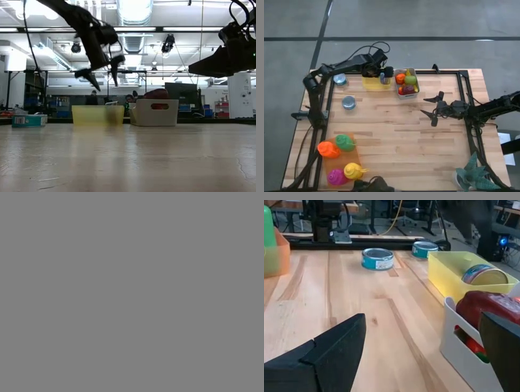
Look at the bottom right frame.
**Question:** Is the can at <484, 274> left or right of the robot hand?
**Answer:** Pretty sure it's right.

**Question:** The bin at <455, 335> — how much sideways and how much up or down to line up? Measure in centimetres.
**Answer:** Move 5.0 centimeters right and 8.9 centimeters down to align with the bin at <455, 335>.

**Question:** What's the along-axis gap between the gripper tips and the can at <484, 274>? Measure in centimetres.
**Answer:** Roughly 27.3 centimeters.

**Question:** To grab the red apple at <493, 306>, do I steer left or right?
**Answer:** Looks like right.

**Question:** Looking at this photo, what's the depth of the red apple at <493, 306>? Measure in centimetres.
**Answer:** It's 21.7 centimeters away.

